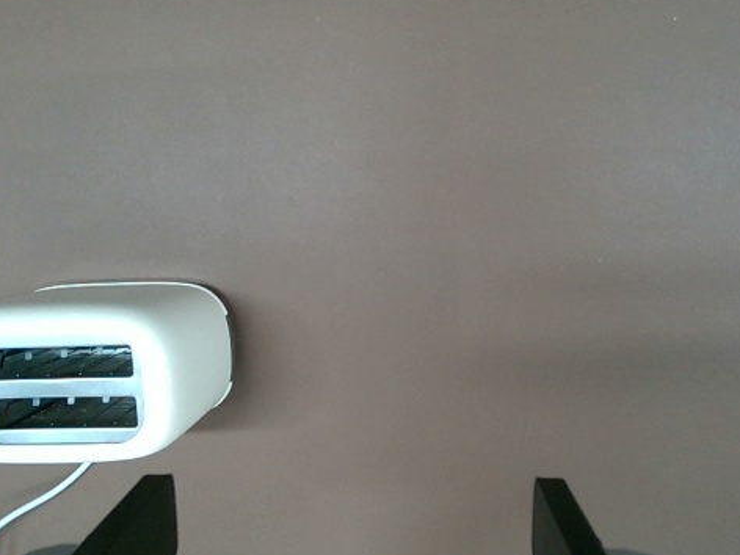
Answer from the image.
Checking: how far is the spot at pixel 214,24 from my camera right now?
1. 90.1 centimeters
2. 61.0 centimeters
2. 61.0 centimeters
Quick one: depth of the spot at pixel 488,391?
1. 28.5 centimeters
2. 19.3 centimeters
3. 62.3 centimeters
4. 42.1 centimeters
3. 62.3 centimeters
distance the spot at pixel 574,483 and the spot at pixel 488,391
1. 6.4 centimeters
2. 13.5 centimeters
2. 13.5 centimeters
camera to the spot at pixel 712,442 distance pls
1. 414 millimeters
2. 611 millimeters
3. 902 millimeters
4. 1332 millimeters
2. 611 millimeters
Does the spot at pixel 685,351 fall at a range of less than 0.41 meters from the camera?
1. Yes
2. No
2. No
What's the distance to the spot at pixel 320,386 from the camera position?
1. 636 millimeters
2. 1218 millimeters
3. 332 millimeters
1. 636 millimeters
